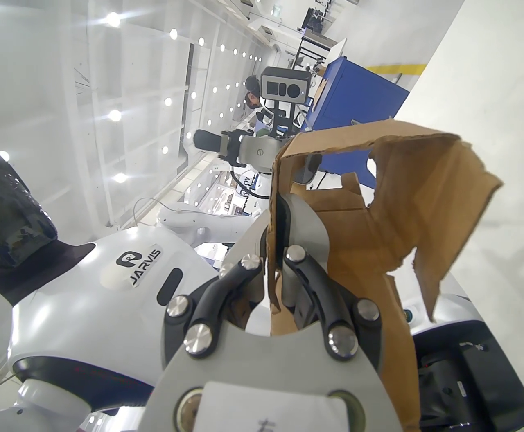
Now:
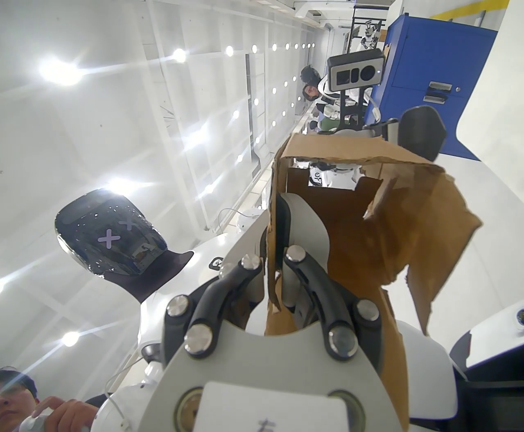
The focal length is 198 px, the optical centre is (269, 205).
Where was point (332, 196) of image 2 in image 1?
moved
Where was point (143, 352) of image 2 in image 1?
[15, 368]
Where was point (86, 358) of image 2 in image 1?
out of view
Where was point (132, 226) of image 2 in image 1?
[12, 202]
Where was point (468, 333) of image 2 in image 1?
hidden
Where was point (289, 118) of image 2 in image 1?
[226, 121]
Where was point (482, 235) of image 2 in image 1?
hidden
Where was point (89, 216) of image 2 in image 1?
out of view
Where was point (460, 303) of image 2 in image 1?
hidden
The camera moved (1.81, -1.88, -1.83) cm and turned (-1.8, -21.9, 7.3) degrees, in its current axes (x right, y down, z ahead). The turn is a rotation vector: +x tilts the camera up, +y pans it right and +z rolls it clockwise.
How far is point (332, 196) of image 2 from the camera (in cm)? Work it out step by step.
In image 1: it moved, so can't triangulate
Estimated depth ≈ 18.1 cm
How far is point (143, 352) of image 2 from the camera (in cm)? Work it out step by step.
In image 1: (15, 368)
Lens distortion: too large to triangulate
Estimated depth ≈ 33.1 cm
